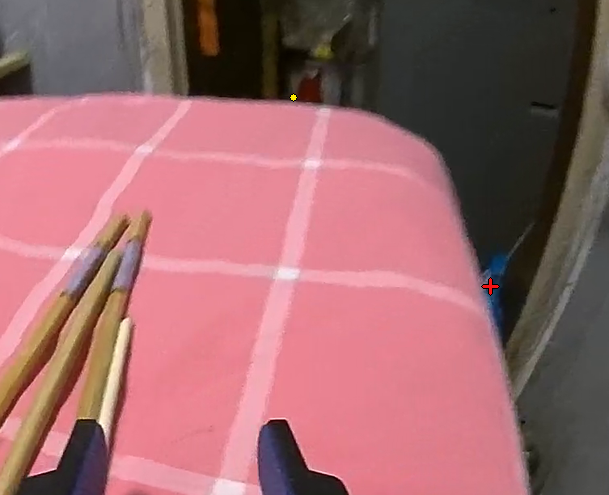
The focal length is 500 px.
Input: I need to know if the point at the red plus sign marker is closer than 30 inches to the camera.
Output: no
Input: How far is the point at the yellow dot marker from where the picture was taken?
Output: 71.3 inches
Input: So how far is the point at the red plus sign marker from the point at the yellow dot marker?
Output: 41.4 inches
